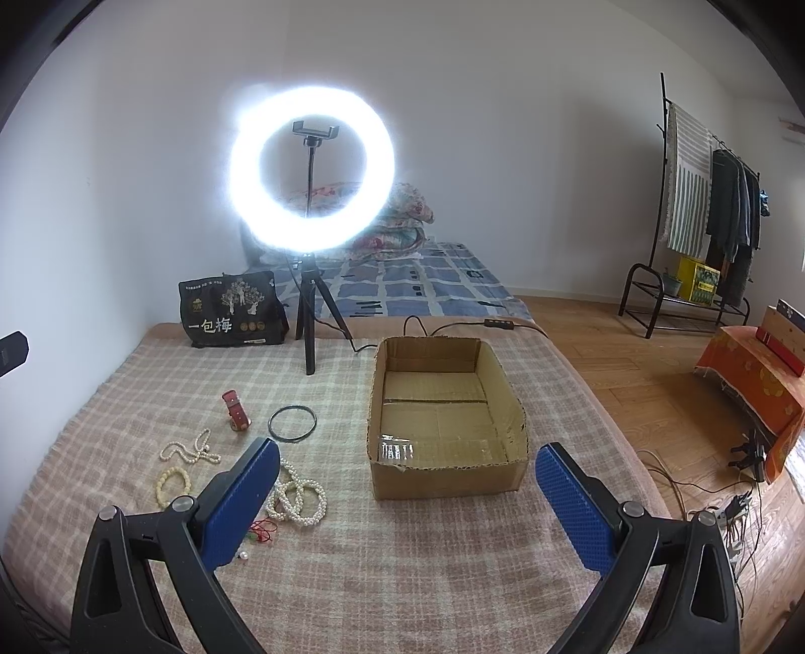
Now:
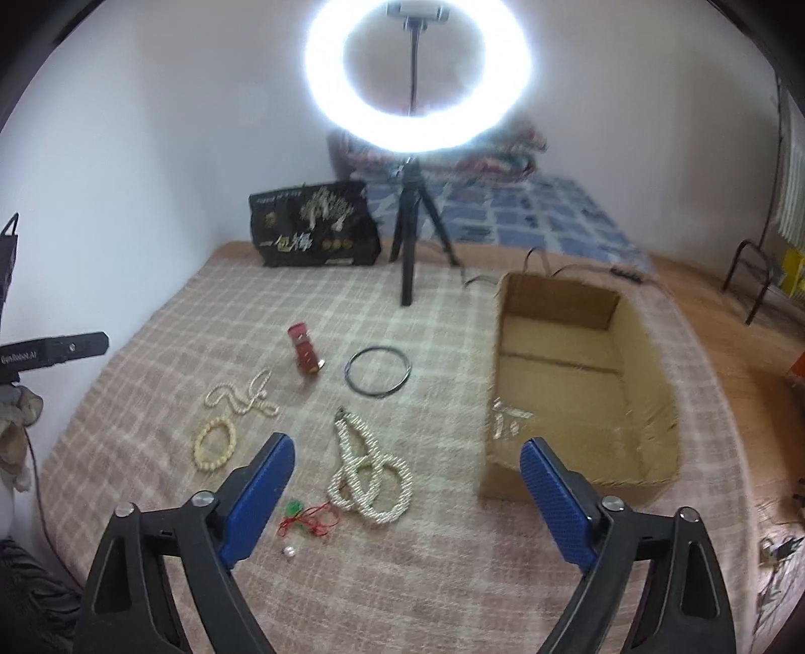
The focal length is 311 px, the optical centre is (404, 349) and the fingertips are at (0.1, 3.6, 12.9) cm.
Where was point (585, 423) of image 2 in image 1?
[457, 440]
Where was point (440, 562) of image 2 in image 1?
[356, 548]
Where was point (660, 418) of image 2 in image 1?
[514, 426]
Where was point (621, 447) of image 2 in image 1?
[487, 453]
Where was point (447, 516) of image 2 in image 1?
[355, 515]
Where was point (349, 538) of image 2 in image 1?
[286, 540]
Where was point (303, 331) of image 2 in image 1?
[233, 396]
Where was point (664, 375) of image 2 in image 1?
[521, 395]
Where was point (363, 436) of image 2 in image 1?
[286, 468]
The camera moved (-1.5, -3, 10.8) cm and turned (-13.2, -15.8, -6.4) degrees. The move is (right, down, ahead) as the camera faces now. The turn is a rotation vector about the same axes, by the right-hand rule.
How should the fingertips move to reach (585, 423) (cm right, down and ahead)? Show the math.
Match in image 1: (457, 440)
Lens distortion: too large to triangulate
Estimated depth ≈ 25.7 cm
Right of the camera ≈ 17.5 cm
Down from the camera ≈ 7.1 cm
From the fingertips = (right, down, depth) - fingertips = (17.5, 7.1, 25.7) - (0.1, 3.6, 12.9) = (17.4, 3.5, 12.8) cm
Would closing now pinch that exact spot? no
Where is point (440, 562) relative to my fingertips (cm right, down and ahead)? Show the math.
Match in image 1: (356, 548)
Lens distortion: noticeable, but triangulation still works here
Corrected for the turn = (356, 548) rotated by (13.2, 15.8, 6.4) degrees = (427, 456)
Parallax in y = 456 - 562 = -106 px
Pixels from centre = 456 - 349 = 107 px
Depth = (focal length * move down - pixels from centre * move ahead) / parallax = (311 * (-3) - 107 * 10.8) / (-106) = (-933 - 1155.6) / (-106) = -2088.6 / (-106) = 19.7 cm
Right of the camera ≈ 2.7 cm
Down from the camera ≈ 16.4 cm
From the fingertips = (right, down, depth) - fingertips = (2.7, 16.4, 19.7) - (0.1, 3.6, 12.9) = (2.6, 12.8, 6.8) cm
Would closing now pinch that exact spot? no
